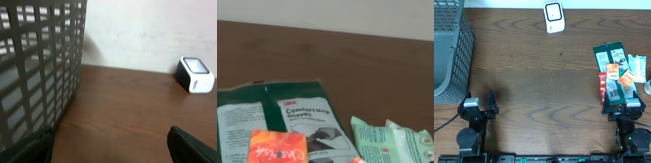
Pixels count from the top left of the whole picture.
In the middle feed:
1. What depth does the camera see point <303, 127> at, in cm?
about 35.8 cm
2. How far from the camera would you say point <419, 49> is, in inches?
about 25.4 in
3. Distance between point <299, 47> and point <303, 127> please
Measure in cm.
about 22.4 cm
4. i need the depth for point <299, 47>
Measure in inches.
about 21.9 in
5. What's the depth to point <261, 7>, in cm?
about 59.2 cm
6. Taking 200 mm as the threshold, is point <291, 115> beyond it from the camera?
yes
